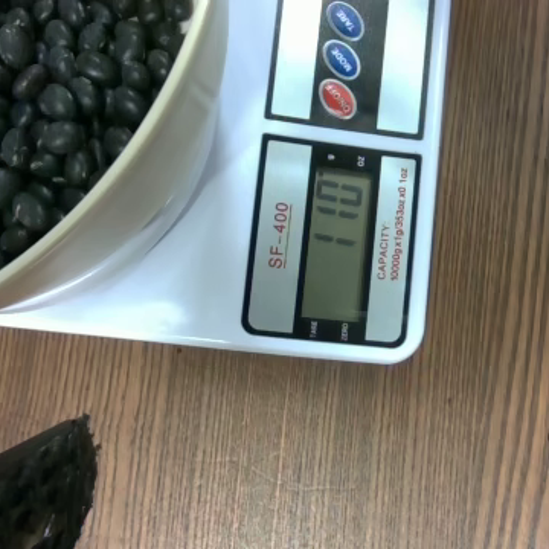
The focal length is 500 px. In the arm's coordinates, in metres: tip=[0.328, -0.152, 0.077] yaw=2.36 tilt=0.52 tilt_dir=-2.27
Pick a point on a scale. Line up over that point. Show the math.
Scale: at (285, 269)
Spot straight below the gripper: (345, 383)
Error right in the picture: about -0.020 m
Error up in the picture: about 0.041 m
Picture right, in the arm's axes = (cos(yaw), sin(yaw)) = (cos(2.36), sin(2.36)) = (-0.710, 0.704)
Picture up, in the arm's axes = (-sin(yaw), cos(yaw)) = (-0.704, -0.710)
Move = error right * picture right + error up * picture up = -0.020 * (-0.710, 0.704) + 0.041 * (-0.704, -0.710) = (-0.015, -0.043) m
New position = tip + move = (0.328, -0.152) + (-0.015, -0.043) = (0.313, -0.195) m
Distance to move = sqrt((-0.015)^2 + (-0.043)^2) = 0.046 m
Lined up before moving (within 0.02 m)? 0.046 >= 0.02, so no
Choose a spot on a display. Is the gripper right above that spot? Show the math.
Display: at (343, 188)
Spot straight below the gripper: (345, 383)
Error right in the picture: about 0.000 m
Error up in the picture: about 0.069 m
Picture right, in the arm's axes = (cos(yaw), sin(yaw)) = (cos(2.36), sin(2.36)) = (-0.710, 0.704)
Picture up, in the arm's axes = (-sin(yaw), cos(yaw)) = (-0.704, -0.710)
Move = error right * picture right + error up * picture up = 0.000 * (-0.710, 0.704) + 0.069 * (-0.704, -0.710) = (-0.049, -0.049) m
New position = tip + move = (0.328, -0.152) + (-0.049, -0.049) = (0.279, -0.201) m
Distance to move = sqrt((-0.049)^2 + (-0.049)^2) = 0.069 m
Lined up (within 0.02 m)? 0.069 >= 0.02, so no
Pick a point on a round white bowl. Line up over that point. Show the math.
Round white bowl: at (147, 185)
Spot straight below the gripper: (345, 383)
Error right in the picture: about -0.037 m
Error up in the picture: about 0.052 m
Picture right, in the arm's axes = (cos(yaw), sin(yaw)) = (cos(2.36), sin(2.36)) = (-0.710, 0.704)
Picture up, in the arm's axes = (-sin(yaw), cos(yaw)) = (-0.704, -0.710)
Move = error right * picture right + error up * picture up = -0.037 * (-0.710, 0.704) + 0.052 * (-0.704, -0.710) = (-0.010, -0.063) m
New position = tip + move = (0.328, -0.152) + (-0.010, -0.063) = (0.318, -0.215) m
Distance to move = sqrt((-0.010)^2 + (-0.063)^2) = 0.064 m
Lined up before moving (within 0.02 m)? 0.064 >= 0.02, so no
